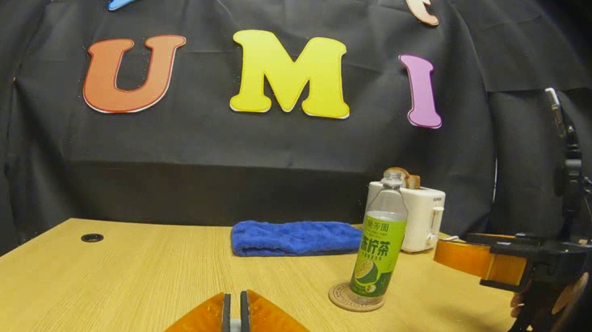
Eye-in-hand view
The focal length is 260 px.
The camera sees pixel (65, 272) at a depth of 0.233 metres.
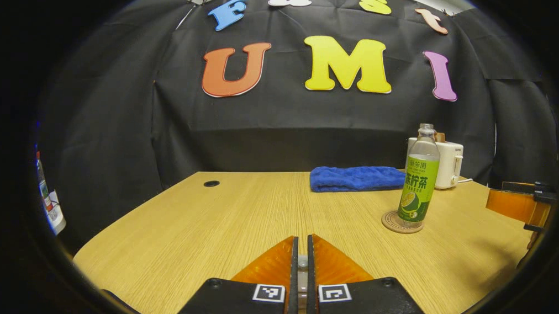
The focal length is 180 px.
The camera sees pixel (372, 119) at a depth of 0.530 metres.
